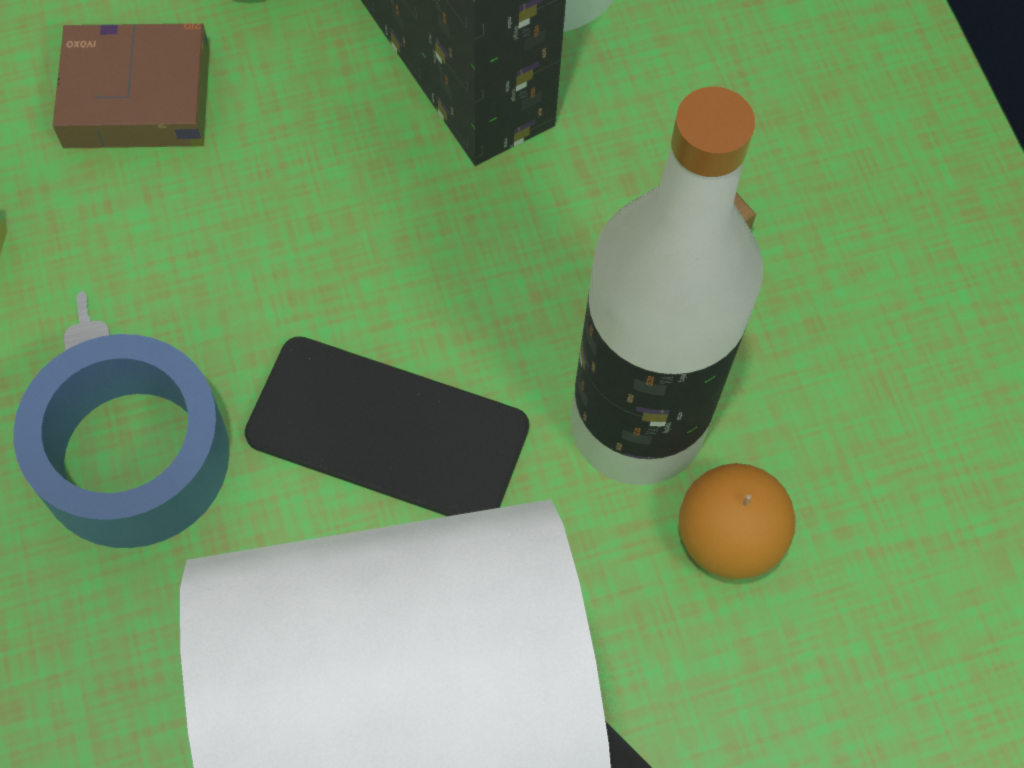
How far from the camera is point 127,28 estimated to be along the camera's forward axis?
91.7cm

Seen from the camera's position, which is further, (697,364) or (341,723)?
(697,364)

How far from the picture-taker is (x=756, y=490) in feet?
2.539

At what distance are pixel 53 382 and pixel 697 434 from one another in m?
0.340

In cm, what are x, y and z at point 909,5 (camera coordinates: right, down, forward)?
(25.5, -24.3, 96.8)

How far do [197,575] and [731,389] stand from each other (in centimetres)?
46.3

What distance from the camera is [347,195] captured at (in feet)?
2.961

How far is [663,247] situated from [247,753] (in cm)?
30.0

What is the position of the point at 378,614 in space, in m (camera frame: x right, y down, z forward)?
(-0.038, 0.066, 0.432)

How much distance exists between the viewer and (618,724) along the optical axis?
77.9 cm

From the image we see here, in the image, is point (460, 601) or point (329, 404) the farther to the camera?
point (329, 404)

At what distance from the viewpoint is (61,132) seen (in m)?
0.895

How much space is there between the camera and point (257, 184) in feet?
2.967

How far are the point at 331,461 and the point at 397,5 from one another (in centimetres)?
27.6

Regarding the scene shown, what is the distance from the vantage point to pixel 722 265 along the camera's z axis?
25.15 inches

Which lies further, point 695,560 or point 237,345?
point 237,345

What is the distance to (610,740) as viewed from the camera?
0.496 m
